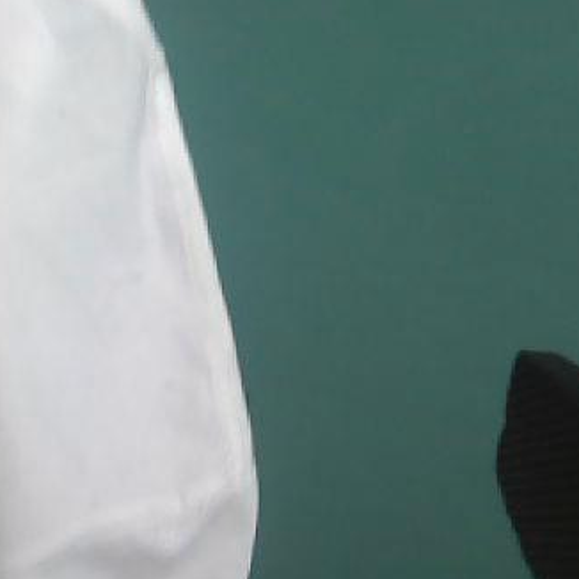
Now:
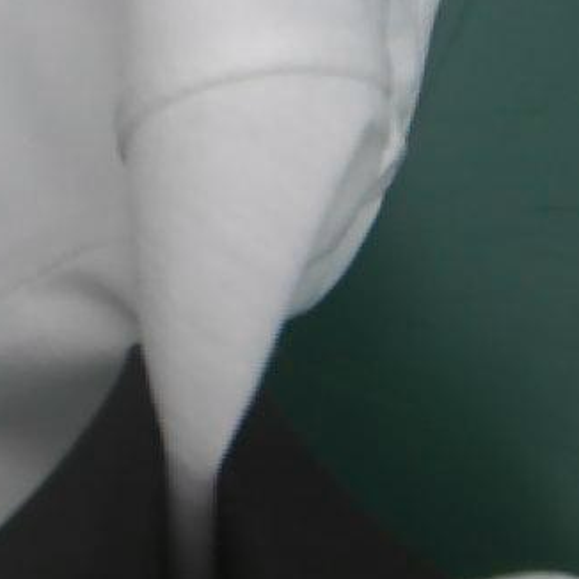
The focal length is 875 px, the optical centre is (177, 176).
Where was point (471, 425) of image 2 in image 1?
out of view
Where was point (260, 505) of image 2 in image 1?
on the gripper
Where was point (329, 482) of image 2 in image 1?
on the gripper
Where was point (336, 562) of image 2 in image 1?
on the gripper
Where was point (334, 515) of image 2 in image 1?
on the gripper
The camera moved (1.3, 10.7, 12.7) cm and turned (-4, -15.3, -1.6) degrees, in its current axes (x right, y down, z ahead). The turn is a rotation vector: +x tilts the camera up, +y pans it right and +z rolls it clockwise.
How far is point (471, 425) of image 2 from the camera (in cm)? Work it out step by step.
Match in image 1: out of view, so can't triangulate
Depth by eye ~ 19.8 cm
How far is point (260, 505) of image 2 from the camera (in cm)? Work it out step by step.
Match in image 1: it moves with the camera, so can't triangulate
Depth by eye ~ 8.0 cm
